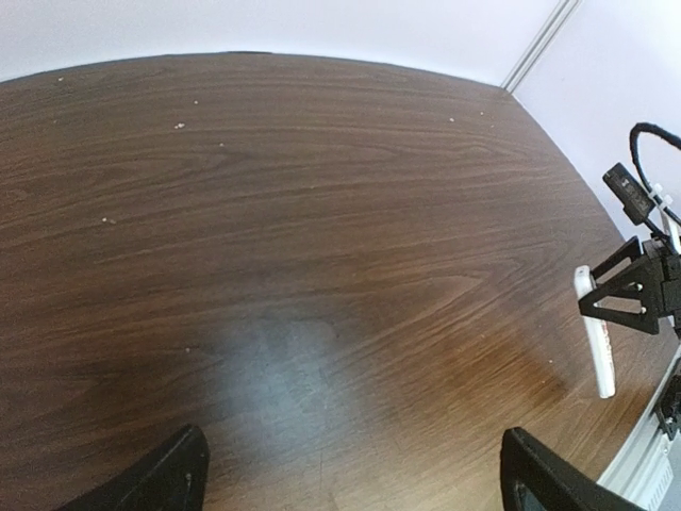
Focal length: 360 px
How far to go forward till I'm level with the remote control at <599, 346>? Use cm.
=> ~16.0 centimetres.
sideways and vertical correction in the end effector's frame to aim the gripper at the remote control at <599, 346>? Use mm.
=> Right: 234 millimetres; down: 97 millimetres.
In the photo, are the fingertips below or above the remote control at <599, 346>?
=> Below.
